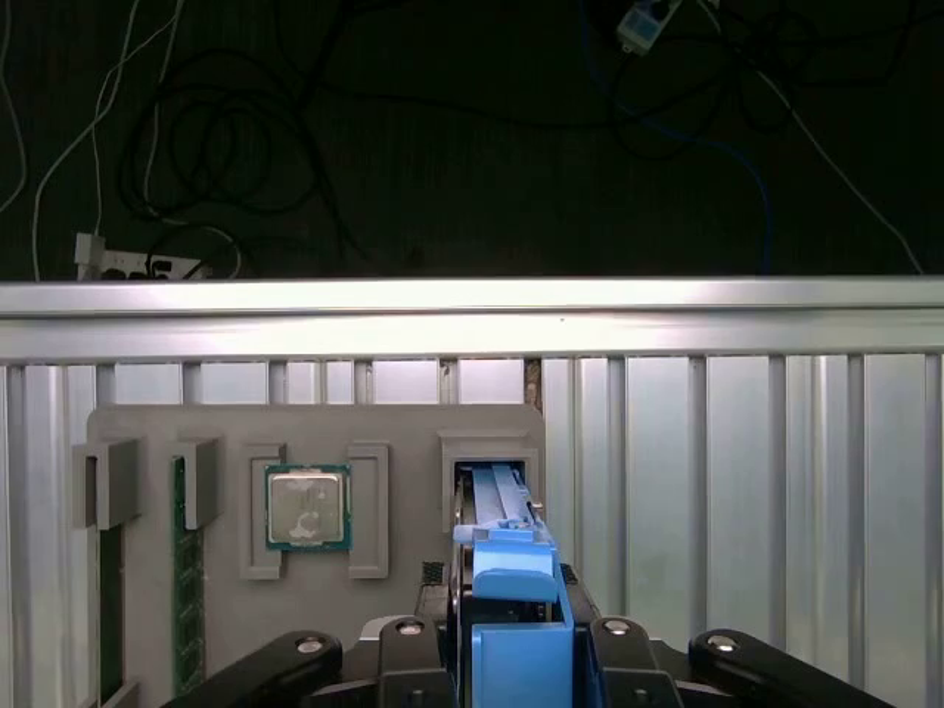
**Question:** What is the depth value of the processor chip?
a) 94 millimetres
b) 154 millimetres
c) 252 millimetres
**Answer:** c

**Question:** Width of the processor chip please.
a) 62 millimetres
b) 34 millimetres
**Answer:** b

